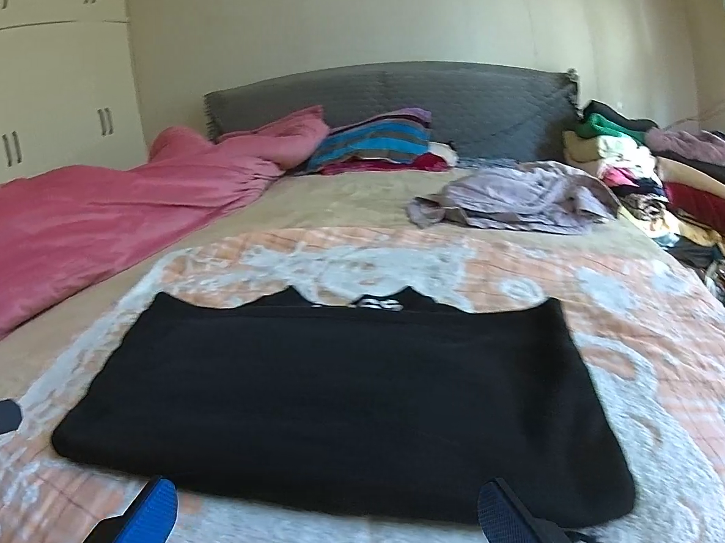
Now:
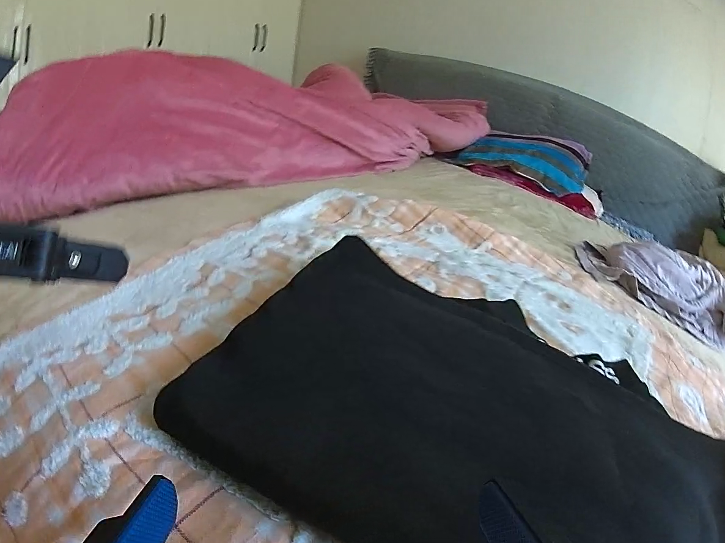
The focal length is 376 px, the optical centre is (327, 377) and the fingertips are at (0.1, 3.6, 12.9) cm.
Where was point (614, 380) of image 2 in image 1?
[392, 308]
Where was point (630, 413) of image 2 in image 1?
[403, 327]
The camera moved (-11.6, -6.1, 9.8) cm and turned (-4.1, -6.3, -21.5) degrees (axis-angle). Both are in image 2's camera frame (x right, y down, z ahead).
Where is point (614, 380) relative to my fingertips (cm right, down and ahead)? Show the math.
Match in image 1: (392, 308)
Lens distortion: too large to triangulate
Depth ≈ 24.1 cm
Right of the camera ≈ 23.3 cm
Down from the camera ≈ 0.2 cm
Offset = (right, down, depth) - fingertips = (23.3, 0.2, 24.1) - (0.1, 3.6, 12.9) = (23.2, -3.4, 11.2) cm
Between the fingers? no
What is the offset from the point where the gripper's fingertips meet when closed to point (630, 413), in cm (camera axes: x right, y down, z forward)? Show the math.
Match in image 1: (403, 327)
Lens distortion: too large to triangulate
Depth ≈ 21.7 cm
Right of the camera ≈ 23.1 cm
Down from the camera ≈ 2.7 cm
Offset = (right, down, depth) - fingertips = (23.1, 2.7, 21.7) - (0.1, 3.6, 12.9) = (23.0, -0.9, 8.8) cm
Between the fingers? no
